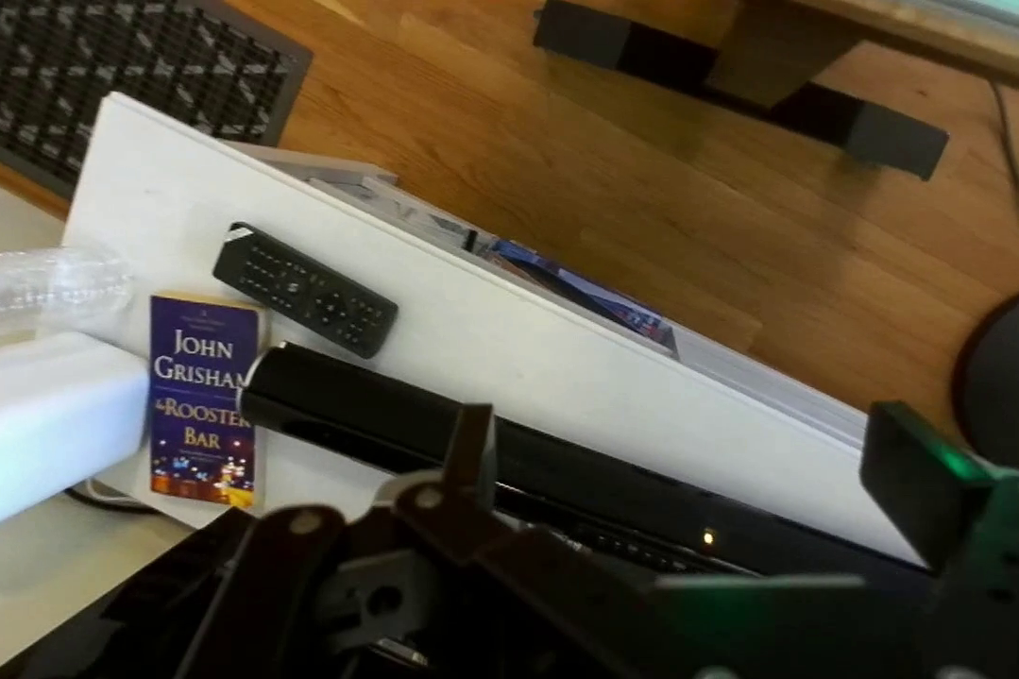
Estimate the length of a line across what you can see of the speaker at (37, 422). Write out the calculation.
Real size ≈ 13.2 cm
Edges: (18, 344), (55, 493)
Size in pixels = sqrt((55 - 18)^2 + (493 - 344)^2) = 154 px
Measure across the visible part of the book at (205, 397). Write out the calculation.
Real size ≈ 19.9 cm
Edges: (203, 500), (208, 298)
Size in pixels = sqrt((208 - 203)^2 + (500 - 298)^2) = 202 px
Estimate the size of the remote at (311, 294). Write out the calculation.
Real size ≈ 16.5 cm
Edges: (222, 246), (387, 335)
Size in pixels = sqrt((387 - 222)^2 + (335 - 246)^2) = 187 px
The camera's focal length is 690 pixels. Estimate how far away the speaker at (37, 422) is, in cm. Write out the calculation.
Distance from the camera = focal length * real size / size in pixels = 690 * 13.2 / 154 = 59.1 cm
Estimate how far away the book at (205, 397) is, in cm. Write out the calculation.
Distance from the camera = focal length * real size / size in pixels = 690 * 19.9 / 202 = 68.0 cm
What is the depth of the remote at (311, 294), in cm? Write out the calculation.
Distance from the camera = focal length * real size / size in pixels = 690 * 16.5 / 187 = 60.9 cm
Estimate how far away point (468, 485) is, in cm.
12.5
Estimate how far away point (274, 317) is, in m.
0.641
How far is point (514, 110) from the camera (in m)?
1.198
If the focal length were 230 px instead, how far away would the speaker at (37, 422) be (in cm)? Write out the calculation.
Distance from the camera = focal length * real size / size in pixels = 230 * 13.2 / 154 = 19.7 cm
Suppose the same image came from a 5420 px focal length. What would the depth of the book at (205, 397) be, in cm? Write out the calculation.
Distance from the camera = focal length * real size / size in pixels = 5420 * 19.9 / 202 = 534.0 cm
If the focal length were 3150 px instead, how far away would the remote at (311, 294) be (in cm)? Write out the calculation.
Distance from the camera = focal length * real size / size in pixels = 3150 * 16.5 / 187 = 277.9 cm
